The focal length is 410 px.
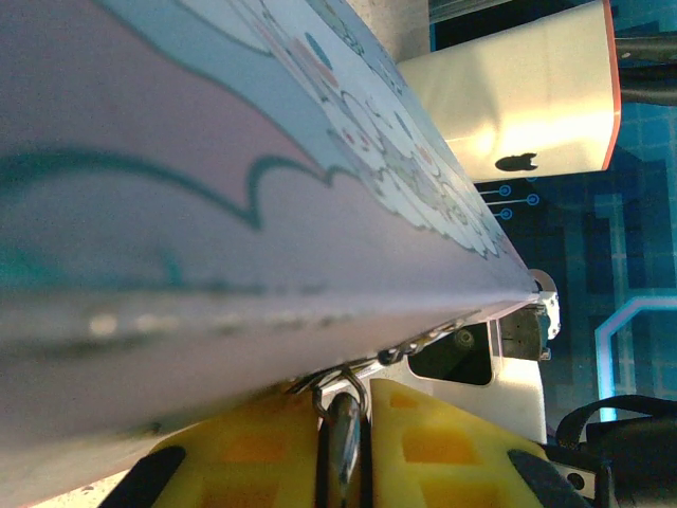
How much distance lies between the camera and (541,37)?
38.0cm

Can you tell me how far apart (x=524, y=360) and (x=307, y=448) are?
145mm

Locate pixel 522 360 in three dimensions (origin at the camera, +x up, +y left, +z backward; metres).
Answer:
(-0.047, -0.080, -0.179)

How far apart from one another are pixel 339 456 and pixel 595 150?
42.7 centimetres

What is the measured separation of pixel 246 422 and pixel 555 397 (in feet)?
2.116

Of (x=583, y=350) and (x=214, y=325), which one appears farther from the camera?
(x=583, y=350)

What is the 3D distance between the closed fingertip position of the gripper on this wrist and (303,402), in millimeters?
17

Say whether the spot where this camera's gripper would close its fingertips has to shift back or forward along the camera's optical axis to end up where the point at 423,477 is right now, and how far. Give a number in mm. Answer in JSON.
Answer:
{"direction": "back", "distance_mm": 36}

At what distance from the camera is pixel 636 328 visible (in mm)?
556

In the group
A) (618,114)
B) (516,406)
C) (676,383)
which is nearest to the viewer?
(516,406)

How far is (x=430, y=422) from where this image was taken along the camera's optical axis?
7.1 centimetres

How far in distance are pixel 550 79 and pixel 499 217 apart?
0.995 ft

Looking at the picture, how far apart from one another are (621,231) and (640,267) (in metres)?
0.054

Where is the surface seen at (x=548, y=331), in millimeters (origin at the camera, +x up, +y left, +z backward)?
(-35, -94, -183)

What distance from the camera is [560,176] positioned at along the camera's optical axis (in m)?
0.611

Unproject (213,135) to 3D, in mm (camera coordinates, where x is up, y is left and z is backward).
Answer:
(14, 15, -49)

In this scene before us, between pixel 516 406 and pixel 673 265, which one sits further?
pixel 673 265

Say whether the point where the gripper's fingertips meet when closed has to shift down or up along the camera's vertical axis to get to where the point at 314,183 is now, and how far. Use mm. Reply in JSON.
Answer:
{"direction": "up", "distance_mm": 45}

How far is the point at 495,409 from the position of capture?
185 millimetres

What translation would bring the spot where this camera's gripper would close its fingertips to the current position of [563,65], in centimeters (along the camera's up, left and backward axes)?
(20.2, -19.9, -27.0)

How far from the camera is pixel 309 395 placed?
0.080 metres

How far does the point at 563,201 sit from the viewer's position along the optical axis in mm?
607

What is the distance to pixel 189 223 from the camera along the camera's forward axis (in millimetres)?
41

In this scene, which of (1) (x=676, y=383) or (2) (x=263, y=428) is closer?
(2) (x=263, y=428)

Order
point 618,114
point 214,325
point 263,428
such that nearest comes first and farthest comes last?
point 214,325, point 263,428, point 618,114

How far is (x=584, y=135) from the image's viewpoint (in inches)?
14.45

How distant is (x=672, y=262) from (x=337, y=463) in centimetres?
65.5
